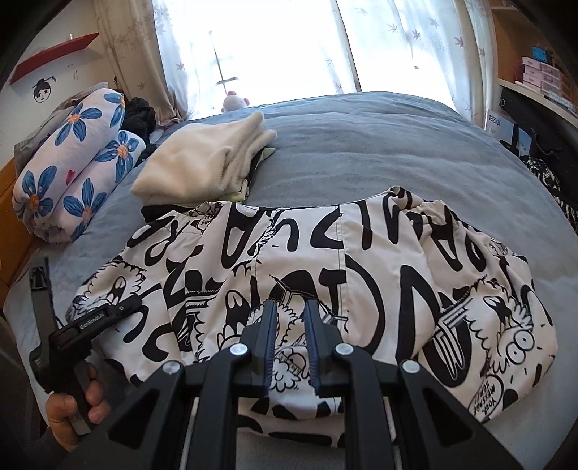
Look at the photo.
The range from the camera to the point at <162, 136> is 1038 mm.
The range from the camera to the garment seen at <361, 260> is 195 mm.
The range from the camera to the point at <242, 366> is 71 mm.
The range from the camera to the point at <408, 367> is 61 mm.
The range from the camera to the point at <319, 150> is 475 mm.
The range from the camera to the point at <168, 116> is 1076 mm.
